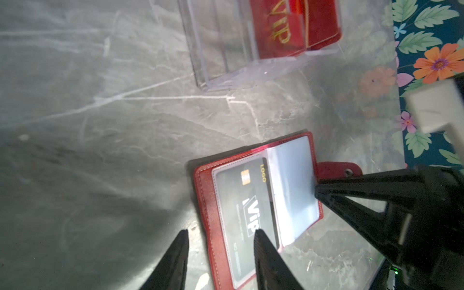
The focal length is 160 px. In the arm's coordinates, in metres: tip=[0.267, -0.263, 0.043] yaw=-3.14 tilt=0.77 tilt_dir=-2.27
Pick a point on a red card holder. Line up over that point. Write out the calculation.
Red card holder: pixel (215, 240)
Where the gripper would land: (198, 220)
Offset right in the picture ≈ 0.013 m
Offset up in the picture ≈ -0.015 m
Picture right, in the arm's axes = (cos(yaw), sin(yaw)) = (cos(-3.14), sin(-3.14)) = (-1.000, -0.002)
Picture up, in the arm's axes = (-sin(yaw), cos(yaw)) = (0.002, -1.000)
Move = offset right × picture right + offset up × picture up = 0.013 × (-1.000, -0.002) + (-0.015) × (0.002, -1.000) = (-0.013, 0.015) m
Goal = tip + move = (0.267, -0.263) + (-0.013, 0.015) = (0.254, -0.248) m
Distance to move = √((-0.013)² + 0.015²) = 0.01985 m
Already lined up (within 0.02 m)? 0.01985 < 0.02, so yes
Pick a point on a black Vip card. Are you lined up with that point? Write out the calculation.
Black Vip card: pixel (242, 182)
Where the gripper would land: (198, 220)
Offset right in the picture ≈ 0.038 m
Offset up in the picture ≈ 0.025 m
Picture right, in the arm's axes = (cos(yaw), sin(yaw)) = (cos(-3.14), sin(-3.14)) = (-1.000, -0.002)
Picture up, in the arm's axes = (-sin(yaw), cos(yaw)) = (0.002, -1.000)
Move = offset right × picture right + offset up × picture up = 0.038 × (-1.000, -0.002) + 0.025 × (0.002, -1.000) = (-0.038, -0.025) m
Goal = tip + move = (0.267, -0.263) + (-0.038, -0.025) = (0.229, -0.288) m
Distance to move = √((-0.038)² + (-0.025)²) = 0.045 m
Lined up (within 0.02 m)? 0.045 ≥ 0.02, so no
